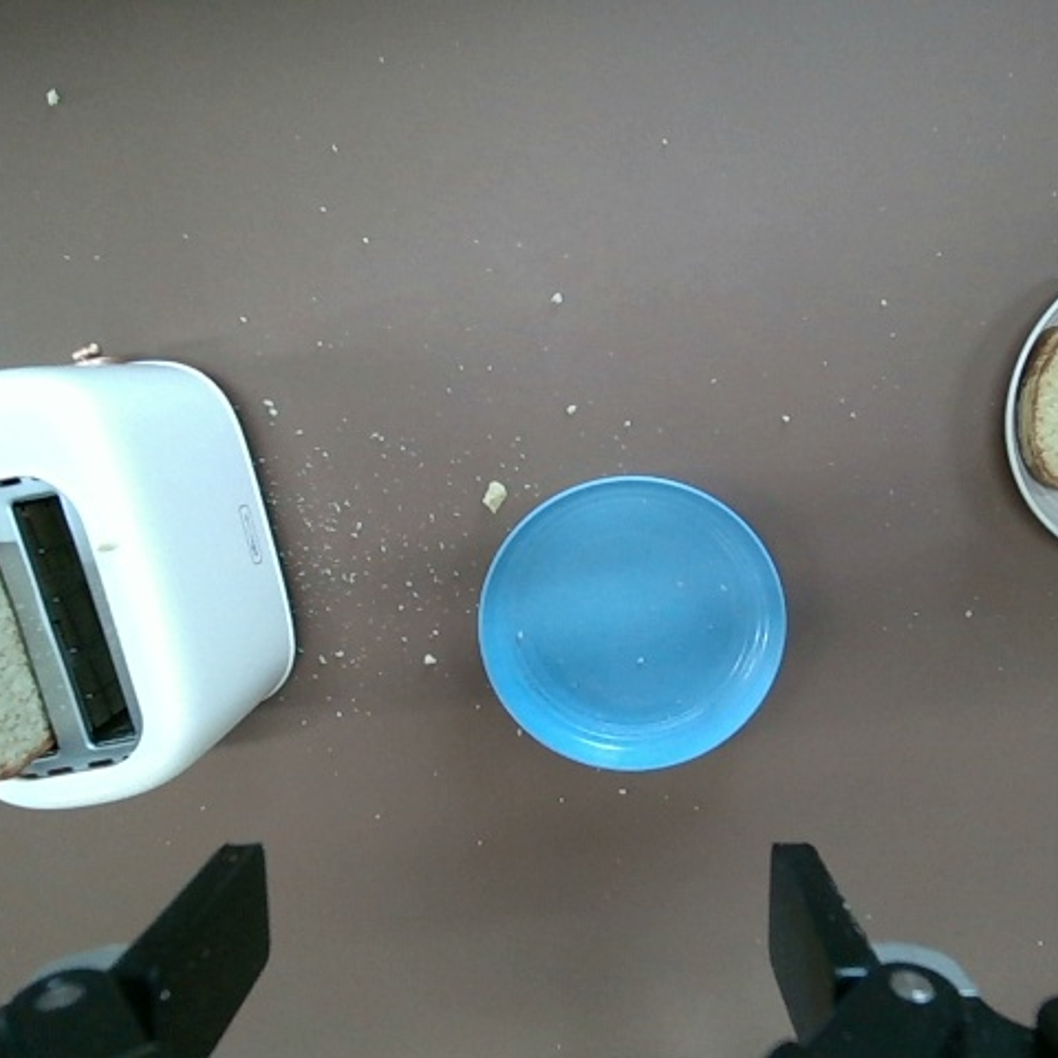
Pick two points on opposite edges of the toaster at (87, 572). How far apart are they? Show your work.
Actual span ≈ 21.3 cm
Opposite edges: (20, 370), (158, 784)
Span in pixels = √((158 - 20)² + (784 - 370)²) = 436 px
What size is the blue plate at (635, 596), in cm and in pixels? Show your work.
Actual span ≈ 19.6 cm
Opposite edges: (480, 606), (783, 640)
Span in pixels = √((783 - 480)² + (640 - 606)²) = 305 px
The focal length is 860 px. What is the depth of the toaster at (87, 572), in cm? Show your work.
Depth = focal length × actual span / span in pixels = 860 × 21.3 / 436 = 42.0 cm
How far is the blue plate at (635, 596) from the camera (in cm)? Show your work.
Depth = focal length × actual span / span in pixels = 860 × 19.6 / 305 = 55.3 cm
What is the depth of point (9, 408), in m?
0.39
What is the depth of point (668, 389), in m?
0.54
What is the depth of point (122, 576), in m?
0.41
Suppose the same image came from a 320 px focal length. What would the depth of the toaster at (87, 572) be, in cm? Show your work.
Depth = focal length × actual span / span in pixels = 320 × 21.3 / 436 = 15.6 cm
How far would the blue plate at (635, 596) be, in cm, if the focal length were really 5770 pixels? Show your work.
Depth = focal length × actual span / span in pixels = 5770 × 19.6 / 305 = 370.8 cm
